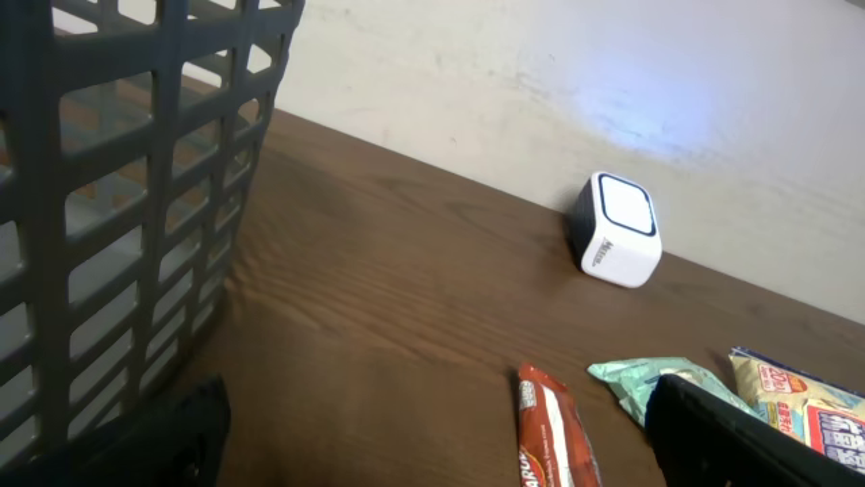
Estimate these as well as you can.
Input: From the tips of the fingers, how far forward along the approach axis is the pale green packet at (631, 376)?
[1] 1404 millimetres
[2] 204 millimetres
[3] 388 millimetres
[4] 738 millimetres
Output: 2
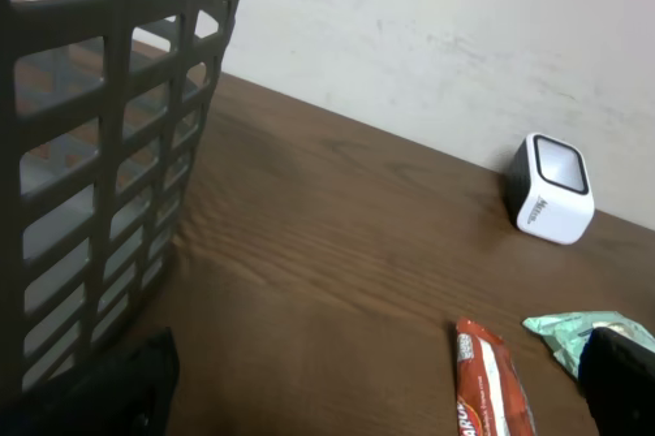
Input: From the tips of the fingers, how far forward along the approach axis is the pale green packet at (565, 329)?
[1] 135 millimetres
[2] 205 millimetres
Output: 2
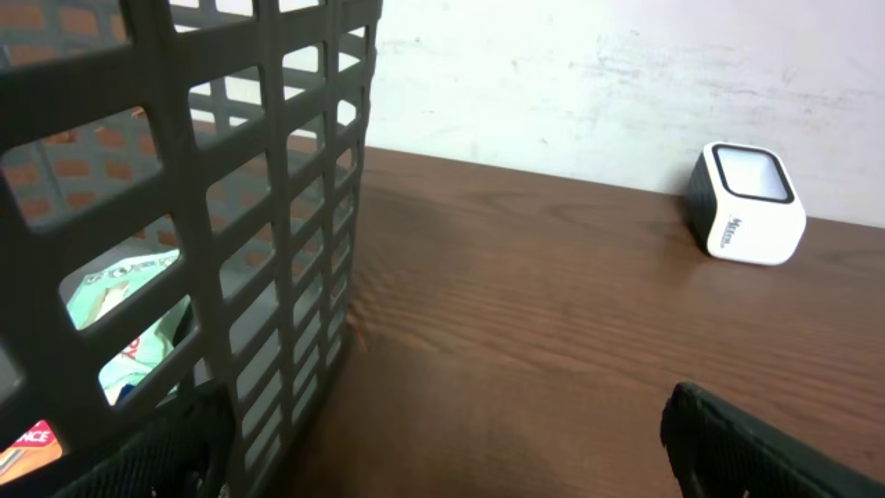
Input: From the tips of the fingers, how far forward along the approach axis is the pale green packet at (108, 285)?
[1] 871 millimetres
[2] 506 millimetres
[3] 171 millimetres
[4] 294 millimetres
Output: 3
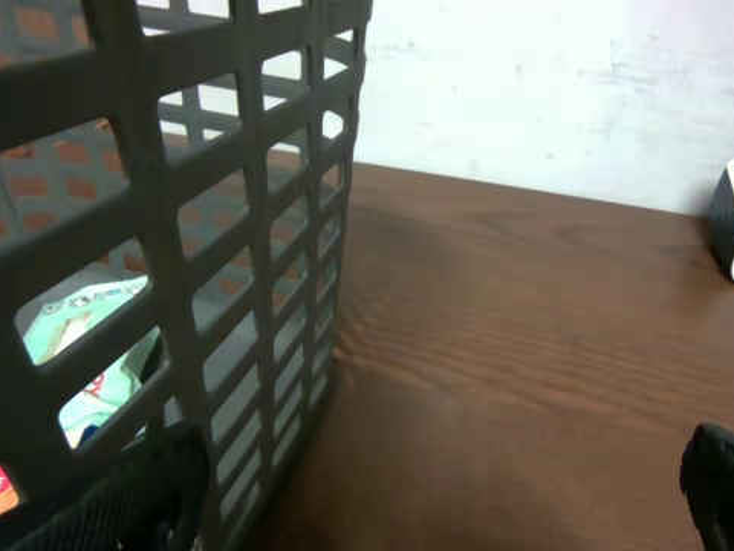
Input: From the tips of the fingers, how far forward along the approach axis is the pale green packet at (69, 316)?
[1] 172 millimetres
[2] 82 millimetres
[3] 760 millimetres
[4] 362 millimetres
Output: 1
